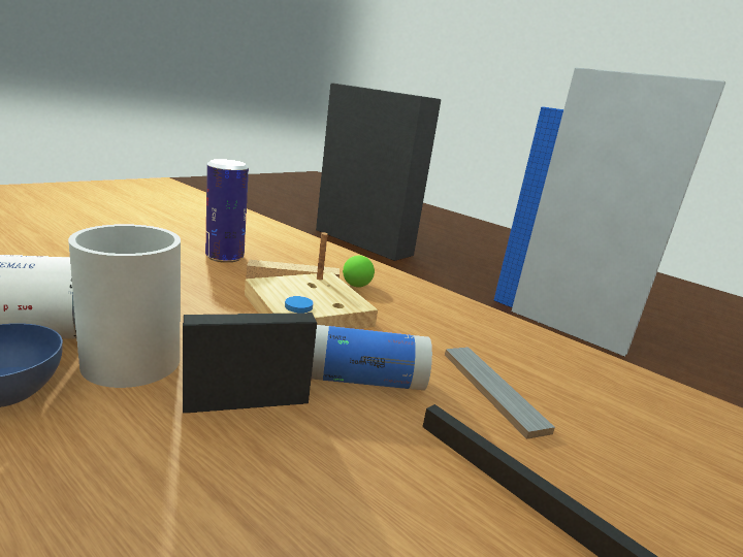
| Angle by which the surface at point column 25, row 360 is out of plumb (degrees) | 39 |
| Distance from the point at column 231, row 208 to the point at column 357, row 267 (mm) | 186 |
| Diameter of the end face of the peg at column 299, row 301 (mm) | 30 |
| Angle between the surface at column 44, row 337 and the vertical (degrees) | 10 |
